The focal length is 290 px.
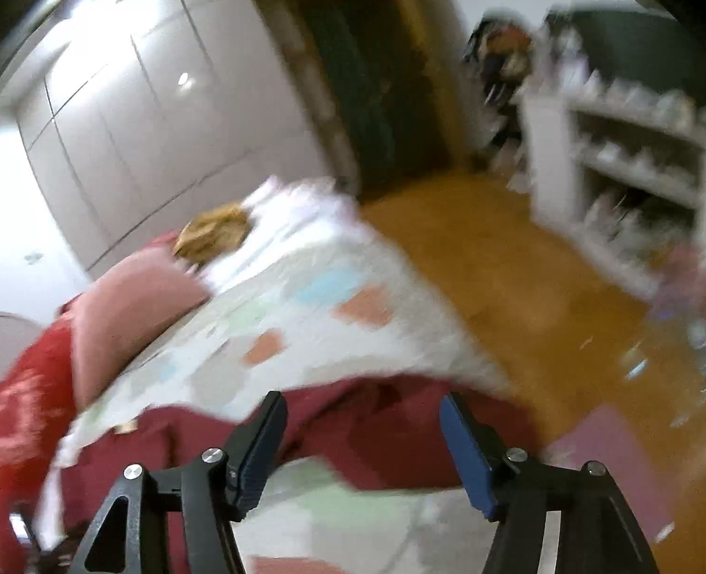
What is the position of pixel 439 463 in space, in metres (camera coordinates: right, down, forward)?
(0.064, 0.128, 0.180)

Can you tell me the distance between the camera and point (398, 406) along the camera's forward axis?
0.763ft

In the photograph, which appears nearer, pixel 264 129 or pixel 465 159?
pixel 264 129

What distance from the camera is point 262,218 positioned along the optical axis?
0.896 meters

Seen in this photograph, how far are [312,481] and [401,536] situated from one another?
8.8 cm

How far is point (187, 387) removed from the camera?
35.6cm

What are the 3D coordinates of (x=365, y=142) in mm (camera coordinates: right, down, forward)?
(117, -1413, 2602)

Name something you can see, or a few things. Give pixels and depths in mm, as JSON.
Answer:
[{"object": "wooden floor", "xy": [522, 280], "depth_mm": 1037}]

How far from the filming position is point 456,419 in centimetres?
9.2

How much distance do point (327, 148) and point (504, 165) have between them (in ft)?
4.661

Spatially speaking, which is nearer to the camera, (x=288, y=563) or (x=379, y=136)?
(x=288, y=563)

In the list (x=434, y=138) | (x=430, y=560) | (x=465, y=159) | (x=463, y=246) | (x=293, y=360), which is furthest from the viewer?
(x=434, y=138)

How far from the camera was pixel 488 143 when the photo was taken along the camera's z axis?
1944 millimetres

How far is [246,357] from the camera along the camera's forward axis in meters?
0.356

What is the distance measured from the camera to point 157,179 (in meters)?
1.606

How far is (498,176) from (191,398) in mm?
2277

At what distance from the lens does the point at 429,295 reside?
37.2 cm

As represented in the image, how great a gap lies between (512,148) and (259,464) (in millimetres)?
2225
